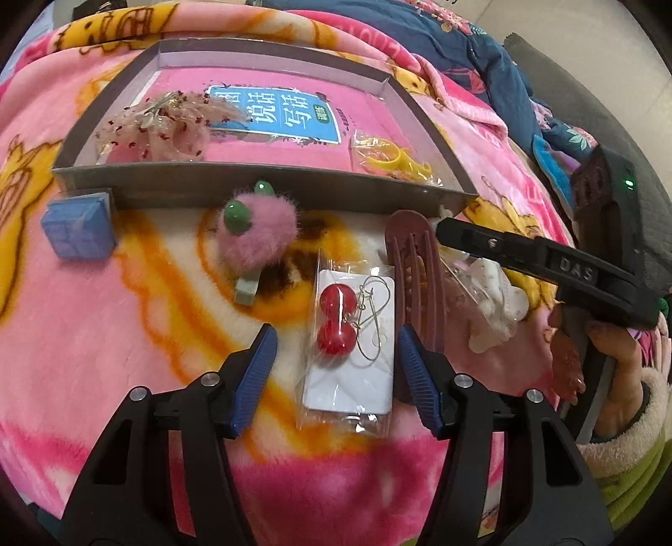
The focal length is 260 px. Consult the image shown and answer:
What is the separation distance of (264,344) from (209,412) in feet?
0.139

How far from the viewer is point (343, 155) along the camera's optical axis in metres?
0.200

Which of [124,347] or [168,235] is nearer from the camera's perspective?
[124,347]

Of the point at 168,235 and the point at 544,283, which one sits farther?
the point at 544,283

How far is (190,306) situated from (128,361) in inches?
1.68

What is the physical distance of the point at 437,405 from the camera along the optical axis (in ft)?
0.218

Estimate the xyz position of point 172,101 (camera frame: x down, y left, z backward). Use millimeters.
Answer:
(-113, 111, -123)

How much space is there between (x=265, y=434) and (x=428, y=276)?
11.7 cm

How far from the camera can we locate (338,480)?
0.307ft

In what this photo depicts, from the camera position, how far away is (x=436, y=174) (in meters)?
0.230

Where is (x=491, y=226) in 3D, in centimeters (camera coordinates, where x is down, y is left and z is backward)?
(-4.6, -17.2, -24.6)

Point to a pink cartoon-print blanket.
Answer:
(84, 345)

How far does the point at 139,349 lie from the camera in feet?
0.287

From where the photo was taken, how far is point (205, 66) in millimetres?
201

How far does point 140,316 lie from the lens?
95 millimetres

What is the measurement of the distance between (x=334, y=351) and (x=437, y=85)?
1.668ft

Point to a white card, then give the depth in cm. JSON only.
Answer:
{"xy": [350, 385], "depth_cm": 10.3}

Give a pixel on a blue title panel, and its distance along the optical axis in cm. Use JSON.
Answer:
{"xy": [275, 116], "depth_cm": 19.0}

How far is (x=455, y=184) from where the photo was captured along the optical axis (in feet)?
0.694

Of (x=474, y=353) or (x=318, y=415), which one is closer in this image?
(x=318, y=415)
